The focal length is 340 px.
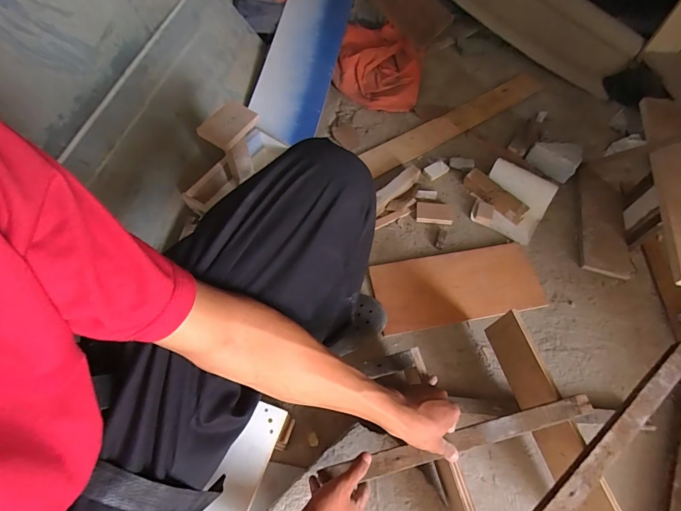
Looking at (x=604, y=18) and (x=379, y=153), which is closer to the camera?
(x=379, y=153)

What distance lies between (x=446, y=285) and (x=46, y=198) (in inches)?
29.61

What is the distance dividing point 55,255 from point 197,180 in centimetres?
71.8

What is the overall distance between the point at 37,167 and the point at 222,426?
0.293m

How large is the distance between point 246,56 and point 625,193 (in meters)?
1.173

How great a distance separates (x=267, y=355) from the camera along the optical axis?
1.105ft

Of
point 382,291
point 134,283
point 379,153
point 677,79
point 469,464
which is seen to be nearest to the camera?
point 134,283

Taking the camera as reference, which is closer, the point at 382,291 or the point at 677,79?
the point at 382,291

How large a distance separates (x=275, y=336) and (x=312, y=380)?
0.066m

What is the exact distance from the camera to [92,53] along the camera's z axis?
75.1 centimetres

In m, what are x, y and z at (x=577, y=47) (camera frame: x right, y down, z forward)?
(0.939, -0.826, 1.310)

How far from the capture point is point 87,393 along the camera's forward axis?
0.983 ft

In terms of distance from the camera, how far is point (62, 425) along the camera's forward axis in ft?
0.902

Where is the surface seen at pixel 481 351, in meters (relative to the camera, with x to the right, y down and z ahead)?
(0.315, 0.214, 0.754)

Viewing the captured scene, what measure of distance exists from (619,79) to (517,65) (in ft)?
1.196

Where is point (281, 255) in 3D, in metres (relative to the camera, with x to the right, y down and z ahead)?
(-0.059, 0.000, 0.351)

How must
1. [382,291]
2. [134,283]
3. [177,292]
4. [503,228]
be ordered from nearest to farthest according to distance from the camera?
[134,283], [177,292], [382,291], [503,228]

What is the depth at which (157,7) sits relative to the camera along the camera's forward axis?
85.3 centimetres

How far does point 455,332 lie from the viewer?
769 millimetres

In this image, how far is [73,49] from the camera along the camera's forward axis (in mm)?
714

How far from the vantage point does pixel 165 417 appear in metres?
0.333

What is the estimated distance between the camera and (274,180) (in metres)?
0.342

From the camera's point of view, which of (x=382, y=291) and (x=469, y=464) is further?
(x=382, y=291)
